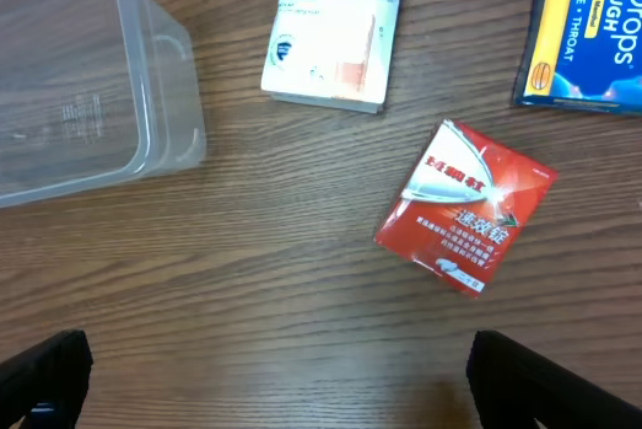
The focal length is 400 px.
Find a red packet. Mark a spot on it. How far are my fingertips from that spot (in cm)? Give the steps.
Where the fingertips would meet: pixel (273, 352), depth ≈ 9.5 cm
Red packet: pixel (478, 187), depth ≈ 23.4 cm
Ahead = object depth - fingertip depth = 23.4 - 9.5 = 13.9 cm
Right of the fingertips ≈ 12.1 cm
Down from the fingertips ≈ -4.6 cm
Distance = √(ahead² + right² + down²) = √(13.9² + 12.1² + (-4.6)²) = 19.0 cm
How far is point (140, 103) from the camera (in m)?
0.218
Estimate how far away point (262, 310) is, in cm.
30.8
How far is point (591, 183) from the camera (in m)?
0.244
